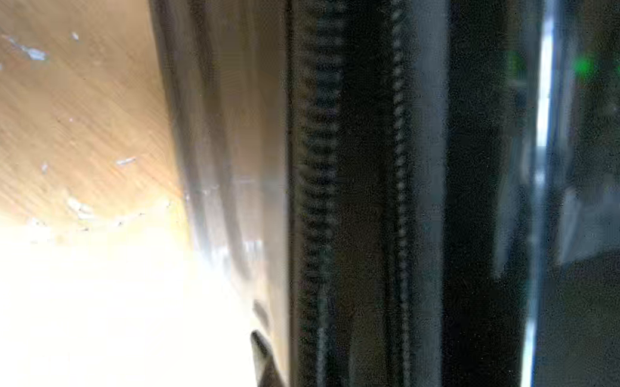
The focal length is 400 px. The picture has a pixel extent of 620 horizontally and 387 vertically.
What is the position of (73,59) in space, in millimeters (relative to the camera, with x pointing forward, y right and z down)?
(127, -80, -43)

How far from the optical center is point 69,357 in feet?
0.507

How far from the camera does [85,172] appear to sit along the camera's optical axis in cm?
13.9

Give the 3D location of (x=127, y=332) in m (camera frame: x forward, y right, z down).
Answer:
(0.167, -0.075, 0.052)

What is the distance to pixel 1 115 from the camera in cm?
11.8

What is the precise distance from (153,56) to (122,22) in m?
0.015

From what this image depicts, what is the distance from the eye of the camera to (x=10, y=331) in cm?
13.8

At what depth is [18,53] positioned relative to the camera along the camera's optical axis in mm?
116

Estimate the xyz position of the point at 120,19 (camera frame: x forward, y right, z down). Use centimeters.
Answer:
(13.2, -6.8, -5.8)

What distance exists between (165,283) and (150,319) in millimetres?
15

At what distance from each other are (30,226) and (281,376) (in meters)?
0.103

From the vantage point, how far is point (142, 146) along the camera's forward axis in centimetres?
15.0

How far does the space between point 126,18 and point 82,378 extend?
5.13 inches

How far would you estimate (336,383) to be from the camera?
8.5 centimetres

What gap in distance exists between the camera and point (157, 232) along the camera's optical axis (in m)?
0.164

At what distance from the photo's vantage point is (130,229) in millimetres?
156

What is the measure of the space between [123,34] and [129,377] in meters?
0.131
